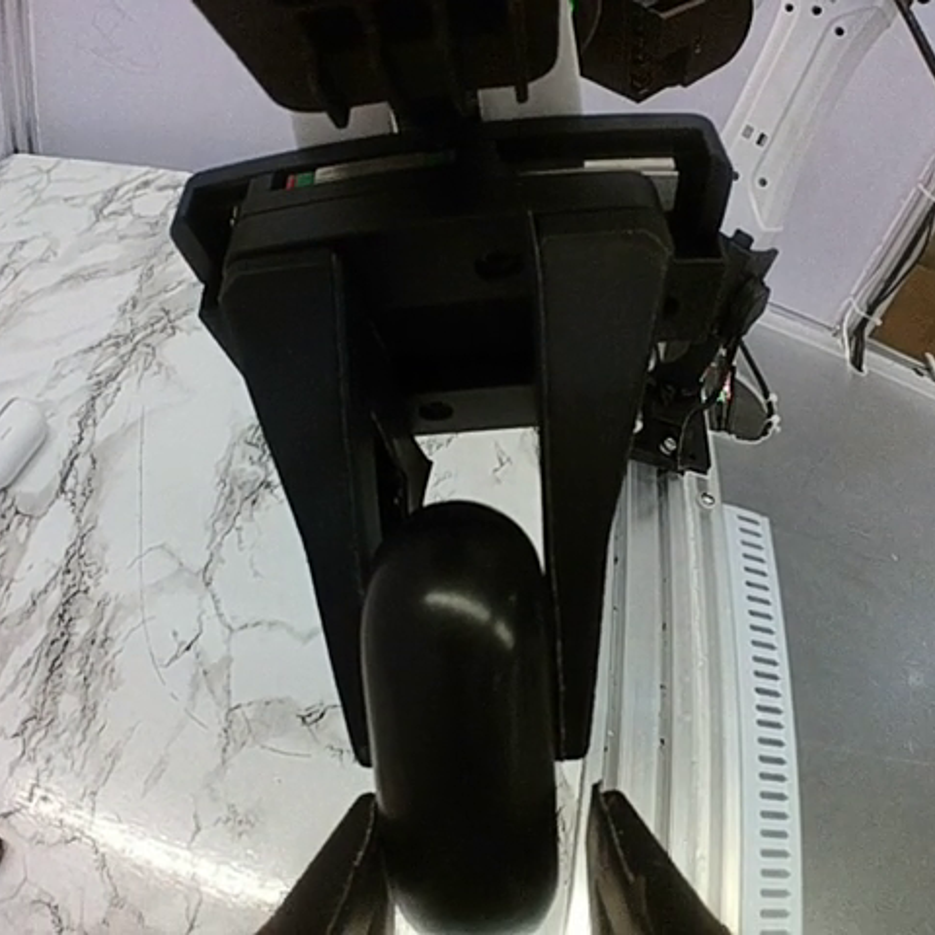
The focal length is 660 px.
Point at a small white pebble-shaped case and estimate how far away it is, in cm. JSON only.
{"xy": [4, 445], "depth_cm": 30.4}
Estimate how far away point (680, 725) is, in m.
0.318
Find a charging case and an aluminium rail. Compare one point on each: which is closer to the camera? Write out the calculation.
Charging case: at (458, 723), depth ~ 7.5 cm
Aluminium rail: at (688, 665), depth ~ 34.4 cm
Comparison: 7.5 < 34.4
Closer to the camera: charging case
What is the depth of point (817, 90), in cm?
30.9
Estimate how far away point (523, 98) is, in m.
0.099
